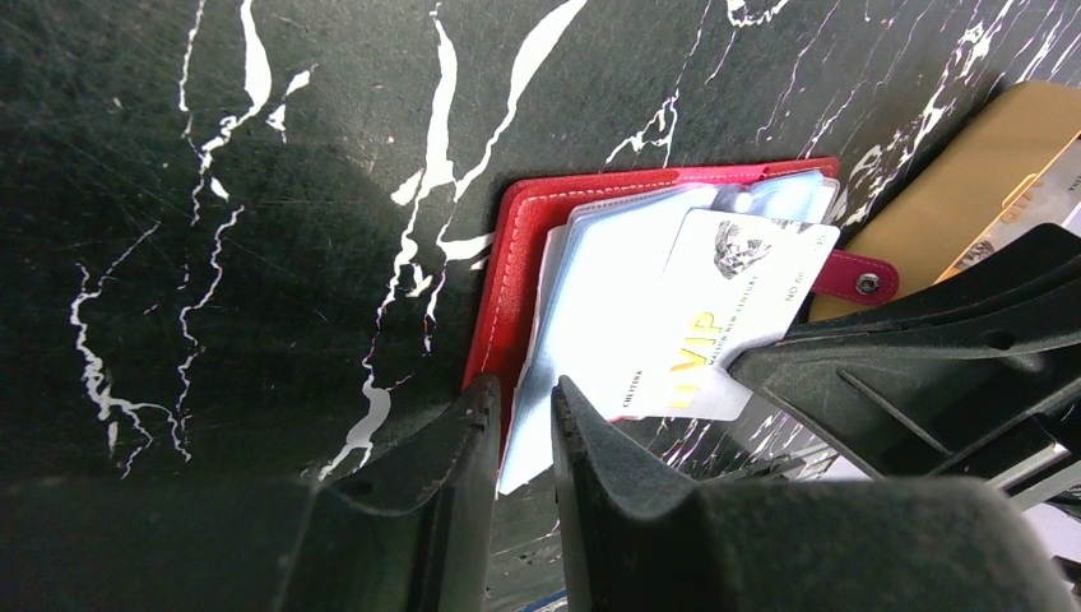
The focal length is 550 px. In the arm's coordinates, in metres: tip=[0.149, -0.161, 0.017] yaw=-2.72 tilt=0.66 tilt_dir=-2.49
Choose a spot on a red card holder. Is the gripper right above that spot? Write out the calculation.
Red card holder: pixel (538, 204)
Spot straight below the gripper: (521, 376)
Error right in the image ≈ 0.007 m
Error up in the image ≈ 0.050 m
Image right, in the arm's axes = (cos(yaw), sin(yaw)) = (cos(-2.72), sin(-2.72)) = (-0.912, -0.409)
Image up, in the arm's axes = (-sin(yaw), cos(yaw)) = (0.409, -0.912)
Move = error right · image right + error up · image up = 0.007 · (-0.912, -0.409) + 0.050 · (0.409, -0.912) = (0.014, -0.048) m
Goal = tip + move = (0.149, -0.161) + (0.014, -0.048) = (0.163, -0.209) m
Length of the move = √(0.014² + (-0.048)²) = 0.050 m
Lined up (within 0.02 m)? 0.050 ≥ 0.02, so no
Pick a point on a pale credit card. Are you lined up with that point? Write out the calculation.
Pale credit card: pixel (745, 260)
Spot straight below the gripper: (521, 376)
Error right in the image ≈ 0.078 m
Error up in the image ≈ 0.011 m
Image right, in the arm's axes = (cos(yaw), sin(yaw)) = (cos(-2.72), sin(-2.72)) = (-0.912, -0.409)
Image up, in the arm's axes = (-sin(yaw), cos(yaw)) = (0.409, -0.912)
Move = error right · image right + error up · image up = 0.078 · (-0.912, -0.409) + 0.011 · (0.409, -0.912) = (-0.067, -0.042) m
Goal = tip + move = (0.149, -0.161) + (-0.067, -0.042) = (0.082, -0.203) m
Length of the move = √((-0.067)² + (-0.042)²) = 0.079 m
Lined up (within 0.02 m)? 0.079 ≥ 0.02, so no
